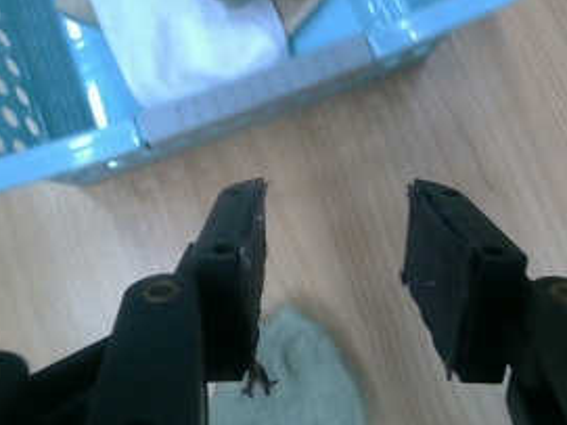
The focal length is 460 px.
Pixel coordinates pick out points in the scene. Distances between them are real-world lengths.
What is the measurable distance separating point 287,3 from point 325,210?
103mm

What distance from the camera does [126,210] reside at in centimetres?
22.5

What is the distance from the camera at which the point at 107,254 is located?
0.223 metres

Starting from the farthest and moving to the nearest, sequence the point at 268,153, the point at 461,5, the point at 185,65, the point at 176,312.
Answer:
the point at 268,153 > the point at 185,65 > the point at 461,5 > the point at 176,312

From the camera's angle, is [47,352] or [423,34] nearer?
[423,34]

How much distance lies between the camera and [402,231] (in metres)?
0.224

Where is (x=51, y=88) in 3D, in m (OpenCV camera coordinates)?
(-0.116, -0.062, 0.226)

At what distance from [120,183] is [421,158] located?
0.151 meters

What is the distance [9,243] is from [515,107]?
26.2cm

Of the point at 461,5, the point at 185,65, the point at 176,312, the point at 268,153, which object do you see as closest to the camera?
the point at 176,312

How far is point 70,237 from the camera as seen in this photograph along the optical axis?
22.4cm

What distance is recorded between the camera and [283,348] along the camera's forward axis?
0.218 m

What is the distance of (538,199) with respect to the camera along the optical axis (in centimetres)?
22.6

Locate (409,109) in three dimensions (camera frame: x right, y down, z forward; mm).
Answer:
(64, -52, 229)

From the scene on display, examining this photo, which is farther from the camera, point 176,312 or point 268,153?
point 268,153

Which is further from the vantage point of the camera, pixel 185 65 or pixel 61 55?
pixel 61 55

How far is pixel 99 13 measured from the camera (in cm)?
20.7

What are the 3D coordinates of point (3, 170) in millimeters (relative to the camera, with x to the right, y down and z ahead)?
(-88, -13, 144)

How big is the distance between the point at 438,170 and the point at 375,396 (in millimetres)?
114

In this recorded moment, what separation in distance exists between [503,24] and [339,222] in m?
0.136

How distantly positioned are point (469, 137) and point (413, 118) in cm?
3.0

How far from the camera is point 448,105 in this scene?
0.229 metres

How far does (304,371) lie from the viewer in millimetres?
217
